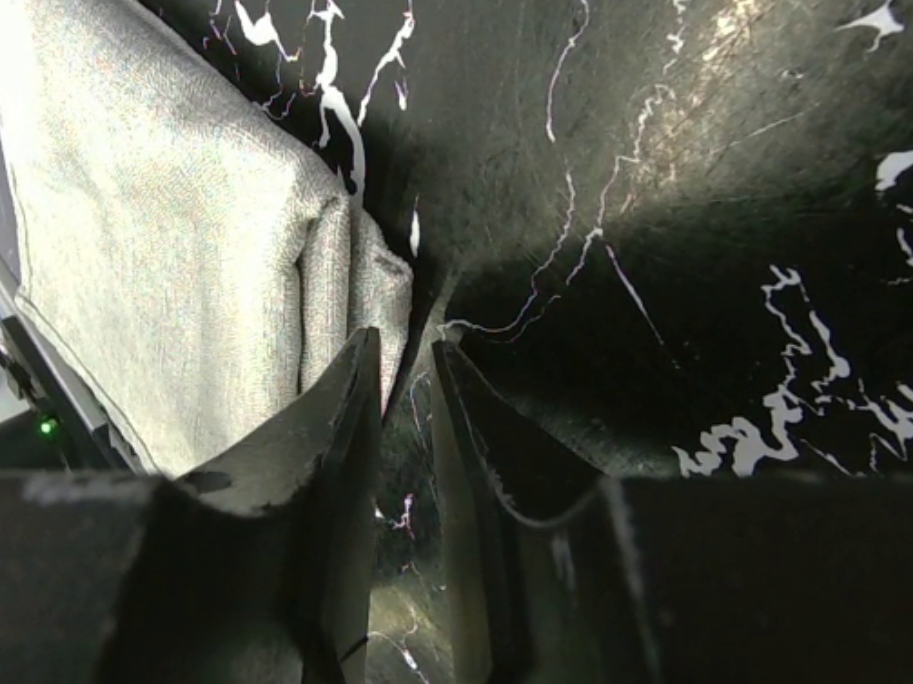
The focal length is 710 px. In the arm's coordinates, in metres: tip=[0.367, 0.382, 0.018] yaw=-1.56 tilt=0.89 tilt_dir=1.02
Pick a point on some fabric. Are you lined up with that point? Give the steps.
Fabric: at (202, 263)
Going straight down, the gripper lands at: (416, 342)
Offset right in the picture ≈ -0.080 m
Offset up in the picture ≈ -0.007 m (as if seen from straight overhead; perspective puts the point's pixel above the landing spot)
Picture right, in the arm's axes = (cos(yaw), sin(yaw)) = (cos(-1.56), sin(-1.56)) = (0.011, -1.000)
Picture up, in the arm's axes = (-sin(yaw), cos(yaw)) = (1.000, 0.011)
Move = offset right · picture right + offset up · picture up = -0.080 · (0.011, -1.000) + (-0.007) · (1.000, 0.011) = (-0.008, 0.080) m
Goal = tip + move = (0.367, 0.382) + (-0.008, 0.080) = (0.359, 0.462) m
Length of the move = √((-0.008)² + 0.080²) = 0.080 m
Lined up (within 0.02 m)? 0.080 ≥ 0.02, so no
